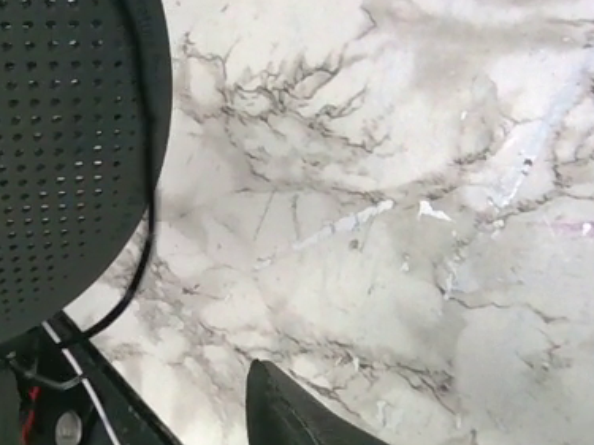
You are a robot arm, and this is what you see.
est. distance the surface at (449, 431) to the surface at (537, 374) (centimetres) ... 4
farther from lens, the surface at (190, 333) or the surface at (537, 374) ... surface at (190, 333)
the surface at (526, 79) range from camera (centimetres) ... 32
Distance (the surface at (577, 236), the surface at (309, 236)) (centimetres) ... 13
